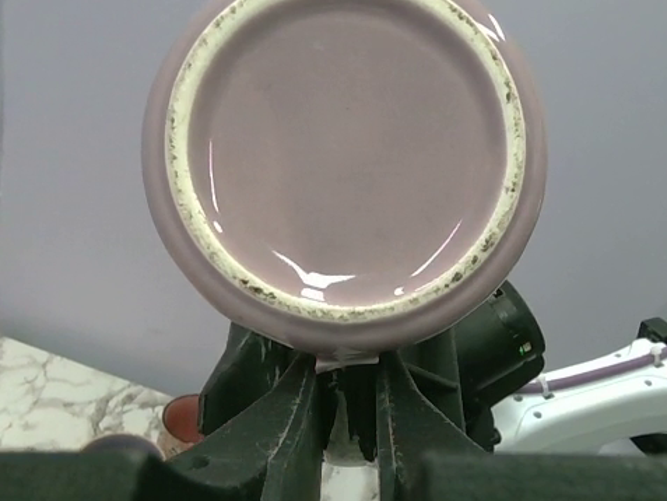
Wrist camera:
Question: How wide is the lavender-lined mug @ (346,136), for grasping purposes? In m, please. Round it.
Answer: 0.08 m

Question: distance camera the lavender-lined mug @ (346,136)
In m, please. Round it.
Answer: Looks like 0.12 m.

